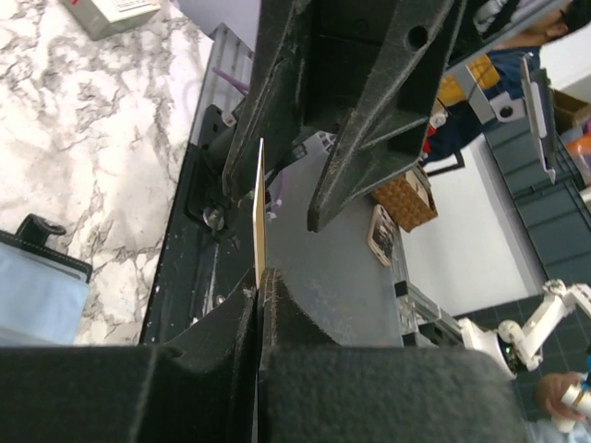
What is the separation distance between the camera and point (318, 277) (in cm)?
60.2

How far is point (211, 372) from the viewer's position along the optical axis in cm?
4.3

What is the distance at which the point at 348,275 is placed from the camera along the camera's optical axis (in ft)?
2.224

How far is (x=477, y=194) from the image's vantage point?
99.94 inches

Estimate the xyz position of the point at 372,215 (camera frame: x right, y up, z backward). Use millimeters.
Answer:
(165, 13, -868)

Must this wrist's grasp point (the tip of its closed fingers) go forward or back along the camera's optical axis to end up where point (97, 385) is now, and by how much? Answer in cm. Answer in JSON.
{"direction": "back", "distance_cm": 11.8}

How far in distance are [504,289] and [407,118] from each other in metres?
2.373

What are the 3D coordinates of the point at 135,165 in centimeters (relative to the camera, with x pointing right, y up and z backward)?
(-16.8, 5.8, -41.4)

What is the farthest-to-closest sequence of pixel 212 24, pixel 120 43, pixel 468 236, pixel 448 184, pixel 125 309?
pixel 448 184 → pixel 468 236 → pixel 212 24 → pixel 120 43 → pixel 125 309

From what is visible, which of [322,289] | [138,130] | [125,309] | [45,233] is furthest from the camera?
[322,289]

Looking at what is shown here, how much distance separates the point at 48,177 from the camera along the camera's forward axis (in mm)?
332

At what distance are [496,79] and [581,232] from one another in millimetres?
1693

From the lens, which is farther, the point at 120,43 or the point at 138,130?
the point at 120,43

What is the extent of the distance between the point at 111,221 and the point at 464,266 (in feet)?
7.867

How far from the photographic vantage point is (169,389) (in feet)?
0.118

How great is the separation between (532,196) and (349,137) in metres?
2.512

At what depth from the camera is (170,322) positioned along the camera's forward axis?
14.53 inches

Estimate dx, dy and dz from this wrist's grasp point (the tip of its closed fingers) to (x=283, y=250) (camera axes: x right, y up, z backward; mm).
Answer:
(-4, -20, -410)

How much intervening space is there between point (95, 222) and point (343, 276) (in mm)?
414

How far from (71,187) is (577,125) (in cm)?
288.5

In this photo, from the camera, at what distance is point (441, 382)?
0.032 meters

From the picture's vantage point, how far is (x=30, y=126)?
0.338m

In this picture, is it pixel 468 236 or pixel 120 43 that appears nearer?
pixel 120 43

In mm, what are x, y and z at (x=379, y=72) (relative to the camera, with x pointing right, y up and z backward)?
(32, 57, -155)

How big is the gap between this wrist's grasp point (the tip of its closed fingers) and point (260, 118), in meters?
0.067

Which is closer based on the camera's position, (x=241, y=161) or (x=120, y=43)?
(x=241, y=161)

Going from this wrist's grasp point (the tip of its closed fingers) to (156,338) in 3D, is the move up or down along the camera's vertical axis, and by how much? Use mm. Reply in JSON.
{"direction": "down", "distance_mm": 84}
